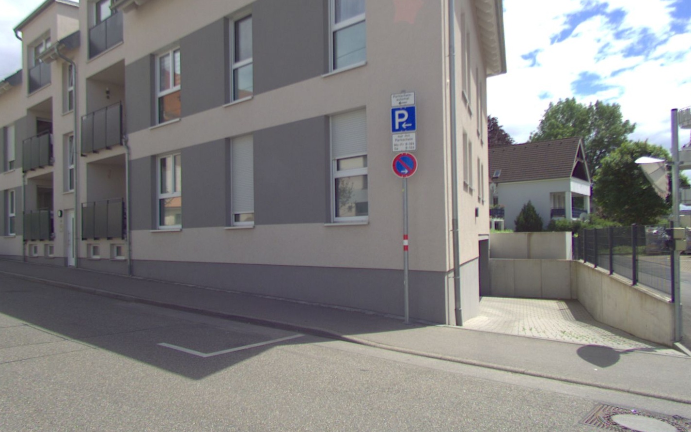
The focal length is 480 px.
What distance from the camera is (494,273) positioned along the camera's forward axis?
65.5ft

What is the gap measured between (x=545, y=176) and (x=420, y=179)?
4680 centimetres

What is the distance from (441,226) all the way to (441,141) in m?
1.36

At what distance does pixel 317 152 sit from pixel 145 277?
7.27 metres

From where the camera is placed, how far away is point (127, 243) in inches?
552

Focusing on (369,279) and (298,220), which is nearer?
(369,279)

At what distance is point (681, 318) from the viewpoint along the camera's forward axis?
6886 mm

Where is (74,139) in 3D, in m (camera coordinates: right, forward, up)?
(-10.34, 17.67, 2.85)

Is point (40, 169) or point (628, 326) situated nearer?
point (628, 326)

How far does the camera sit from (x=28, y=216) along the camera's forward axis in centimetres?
1917

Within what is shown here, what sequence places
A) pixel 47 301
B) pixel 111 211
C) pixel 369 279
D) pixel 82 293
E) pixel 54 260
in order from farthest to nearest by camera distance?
1. pixel 54 260
2. pixel 111 211
3. pixel 82 293
4. pixel 47 301
5. pixel 369 279

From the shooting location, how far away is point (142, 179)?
45.4 ft

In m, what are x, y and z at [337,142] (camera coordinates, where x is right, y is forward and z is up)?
(-0.17, 9.70, 1.42)

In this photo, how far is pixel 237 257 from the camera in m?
11.2

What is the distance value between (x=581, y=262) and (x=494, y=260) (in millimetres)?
3362

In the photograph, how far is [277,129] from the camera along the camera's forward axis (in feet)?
34.4

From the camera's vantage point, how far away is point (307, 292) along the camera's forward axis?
9890mm

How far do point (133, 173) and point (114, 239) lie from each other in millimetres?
2263

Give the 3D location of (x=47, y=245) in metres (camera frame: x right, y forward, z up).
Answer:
(-11.76, 18.15, -1.11)

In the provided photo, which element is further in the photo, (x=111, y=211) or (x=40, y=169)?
(x=40, y=169)

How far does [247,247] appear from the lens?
1097cm

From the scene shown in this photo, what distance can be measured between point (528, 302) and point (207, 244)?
11873 mm

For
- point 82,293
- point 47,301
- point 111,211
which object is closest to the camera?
point 47,301
